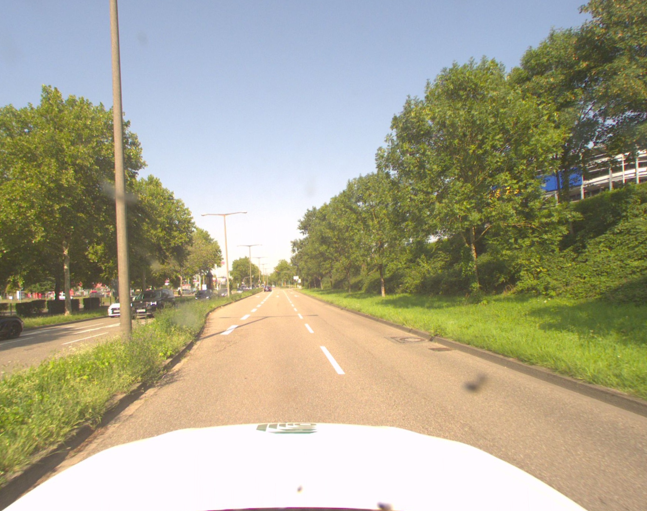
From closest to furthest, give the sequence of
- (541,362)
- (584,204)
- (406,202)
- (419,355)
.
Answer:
(541,362) < (419,355) < (406,202) < (584,204)

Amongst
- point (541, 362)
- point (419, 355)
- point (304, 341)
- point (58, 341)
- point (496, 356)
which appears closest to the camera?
point (541, 362)

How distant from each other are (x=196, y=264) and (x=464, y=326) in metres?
52.0

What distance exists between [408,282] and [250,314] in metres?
15.1

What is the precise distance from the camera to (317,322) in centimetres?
1562

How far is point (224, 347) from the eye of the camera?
29.9ft

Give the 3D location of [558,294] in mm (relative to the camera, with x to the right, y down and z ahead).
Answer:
(9144, 1600, 15698)

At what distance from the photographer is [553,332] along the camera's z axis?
7919mm

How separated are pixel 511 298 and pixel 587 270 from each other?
9.70ft

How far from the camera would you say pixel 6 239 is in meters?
19.5

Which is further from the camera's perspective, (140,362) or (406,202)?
(406,202)

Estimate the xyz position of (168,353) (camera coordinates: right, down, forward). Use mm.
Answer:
(-3081, 1915, 6813)

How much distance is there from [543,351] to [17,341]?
53.0 feet

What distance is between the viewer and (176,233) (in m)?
37.9

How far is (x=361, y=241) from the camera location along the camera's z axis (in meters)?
29.3

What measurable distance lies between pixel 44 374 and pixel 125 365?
1.11m

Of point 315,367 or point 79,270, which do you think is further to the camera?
point 79,270

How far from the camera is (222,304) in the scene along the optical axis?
30.2m

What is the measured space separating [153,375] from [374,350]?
17.0ft

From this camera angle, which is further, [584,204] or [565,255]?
[584,204]

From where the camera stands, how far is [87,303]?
39.5 metres

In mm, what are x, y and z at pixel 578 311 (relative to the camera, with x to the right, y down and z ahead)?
(7060, 1598, 11164)

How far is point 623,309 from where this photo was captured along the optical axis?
10.9 meters
